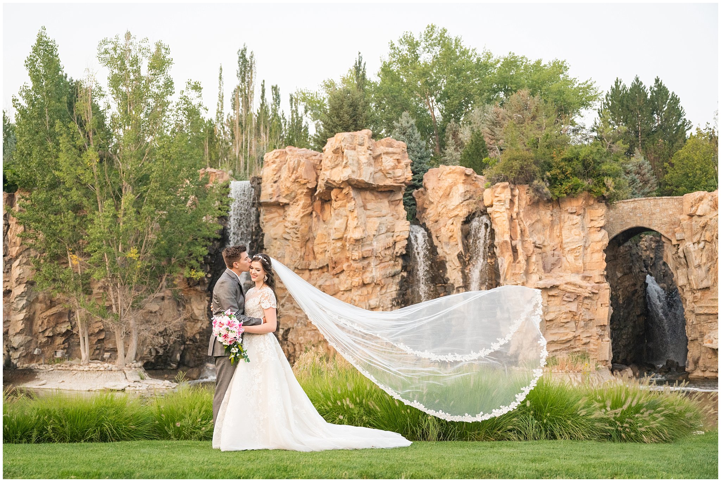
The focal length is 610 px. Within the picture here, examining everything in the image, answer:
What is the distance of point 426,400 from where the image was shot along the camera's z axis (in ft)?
23.0

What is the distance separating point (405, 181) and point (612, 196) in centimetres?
747

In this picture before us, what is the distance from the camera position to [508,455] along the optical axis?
621cm

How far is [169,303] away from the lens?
2073cm

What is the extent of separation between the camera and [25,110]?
60.4 ft

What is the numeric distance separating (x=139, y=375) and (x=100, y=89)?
8682 mm

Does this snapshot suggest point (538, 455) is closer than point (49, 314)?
Yes

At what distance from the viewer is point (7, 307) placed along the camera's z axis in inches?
751

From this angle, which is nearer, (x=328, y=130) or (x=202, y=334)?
(x=202, y=334)

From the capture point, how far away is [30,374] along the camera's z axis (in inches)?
718

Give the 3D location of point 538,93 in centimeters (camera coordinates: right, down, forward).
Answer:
(889, -734, 3050)

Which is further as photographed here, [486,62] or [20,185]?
[486,62]

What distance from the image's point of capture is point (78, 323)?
18.4 metres

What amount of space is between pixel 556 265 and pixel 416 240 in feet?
16.2

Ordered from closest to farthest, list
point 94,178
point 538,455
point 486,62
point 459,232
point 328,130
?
point 538,455 → point 94,178 → point 459,232 → point 328,130 → point 486,62

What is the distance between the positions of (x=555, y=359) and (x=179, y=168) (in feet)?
40.1

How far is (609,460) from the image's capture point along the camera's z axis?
6027 millimetres

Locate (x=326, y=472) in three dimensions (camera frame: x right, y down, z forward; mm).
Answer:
(-299, 2019, 5328)

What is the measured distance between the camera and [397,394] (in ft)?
22.8

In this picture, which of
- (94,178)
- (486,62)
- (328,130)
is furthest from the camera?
(486,62)

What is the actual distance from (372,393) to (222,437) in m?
2.25

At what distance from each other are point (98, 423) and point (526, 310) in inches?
218

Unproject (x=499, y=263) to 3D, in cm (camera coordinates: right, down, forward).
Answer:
(466, 75, 2048)
